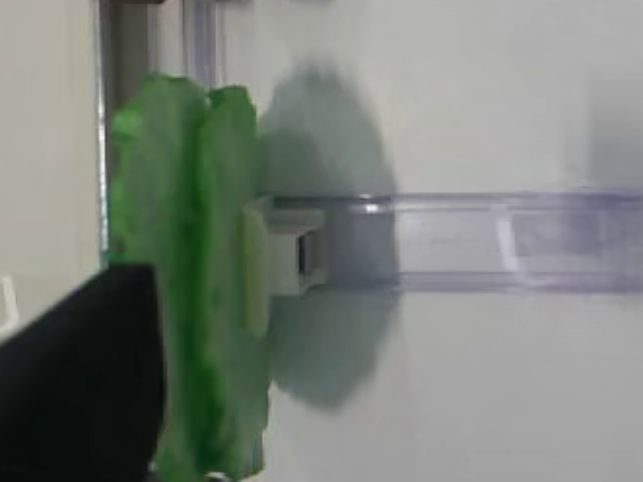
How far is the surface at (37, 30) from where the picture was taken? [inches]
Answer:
approx. 14.3 in
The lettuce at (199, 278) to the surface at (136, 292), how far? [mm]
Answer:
approx. 140 mm
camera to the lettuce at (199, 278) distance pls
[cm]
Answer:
approx. 25.4 cm
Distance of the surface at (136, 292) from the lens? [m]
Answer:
approx. 0.115 m
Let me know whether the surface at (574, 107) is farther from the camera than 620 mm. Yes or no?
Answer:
no
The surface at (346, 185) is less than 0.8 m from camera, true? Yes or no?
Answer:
yes
